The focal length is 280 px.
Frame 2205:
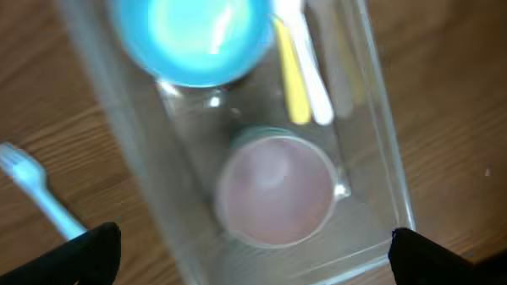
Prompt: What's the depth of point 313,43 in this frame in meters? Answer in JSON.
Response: {"value_m": 0.278}

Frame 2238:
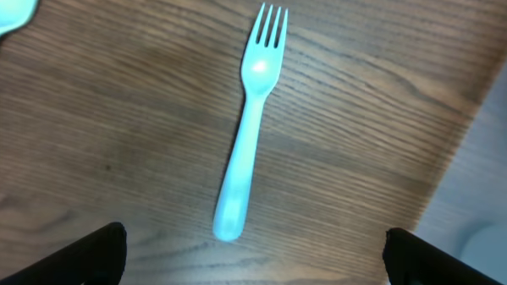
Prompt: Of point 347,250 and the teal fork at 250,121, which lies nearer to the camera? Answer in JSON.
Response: {"value": "teal fork at 250,121"}

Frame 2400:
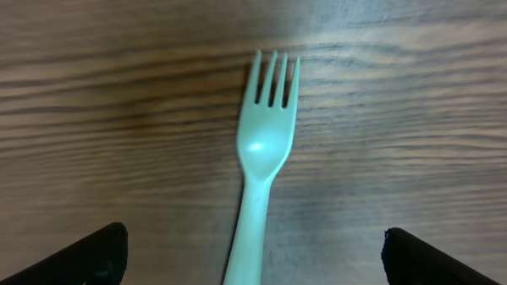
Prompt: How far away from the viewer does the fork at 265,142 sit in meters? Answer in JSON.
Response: {"value_m": 0.124}

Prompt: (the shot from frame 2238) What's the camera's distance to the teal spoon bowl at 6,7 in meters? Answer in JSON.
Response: {"value_m": 0.157}

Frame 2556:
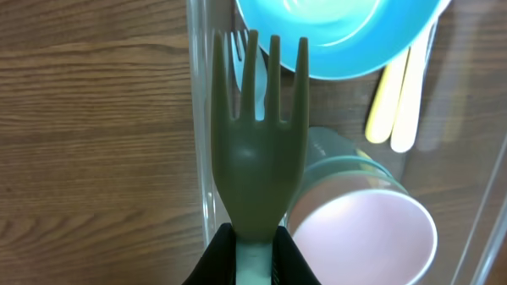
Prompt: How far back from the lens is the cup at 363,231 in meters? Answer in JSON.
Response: {"value_m": 0.145}

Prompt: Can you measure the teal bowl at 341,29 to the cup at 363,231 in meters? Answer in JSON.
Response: {"value_m": 0.142}

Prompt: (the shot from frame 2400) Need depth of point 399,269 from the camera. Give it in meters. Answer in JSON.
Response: {"value_m": 0.085}

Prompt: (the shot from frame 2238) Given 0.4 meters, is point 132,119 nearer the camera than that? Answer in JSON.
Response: {"value": true}

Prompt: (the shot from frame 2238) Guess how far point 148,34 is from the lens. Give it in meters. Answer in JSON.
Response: {"value_m": 0.172}

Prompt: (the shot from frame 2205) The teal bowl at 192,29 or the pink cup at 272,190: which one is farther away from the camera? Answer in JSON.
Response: {"value": "teal bowl"}

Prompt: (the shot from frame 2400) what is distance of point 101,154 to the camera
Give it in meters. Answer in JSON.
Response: {"value_m": 0.136}

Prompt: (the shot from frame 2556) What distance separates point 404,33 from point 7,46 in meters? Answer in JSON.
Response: {"value_m": 0.299}

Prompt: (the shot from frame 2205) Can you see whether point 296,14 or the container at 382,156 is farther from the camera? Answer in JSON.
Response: {"value": "container at 382,156"}

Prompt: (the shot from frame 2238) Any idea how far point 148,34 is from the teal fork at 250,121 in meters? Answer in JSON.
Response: {"value_m": 0.084}

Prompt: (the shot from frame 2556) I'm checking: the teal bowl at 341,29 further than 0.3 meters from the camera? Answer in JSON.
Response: {"value": false}

